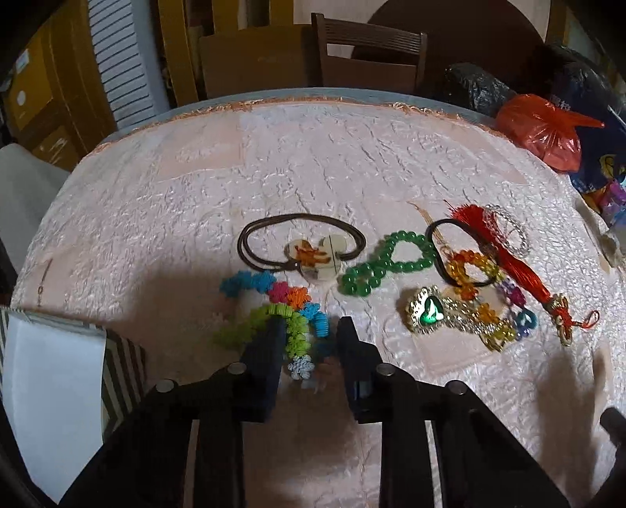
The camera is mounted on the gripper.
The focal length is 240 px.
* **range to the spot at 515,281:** 6in
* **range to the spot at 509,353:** 4in
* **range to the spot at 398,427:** 2in
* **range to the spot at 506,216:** 7in
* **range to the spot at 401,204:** 7in
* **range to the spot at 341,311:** 5in
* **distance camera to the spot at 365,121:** 10in
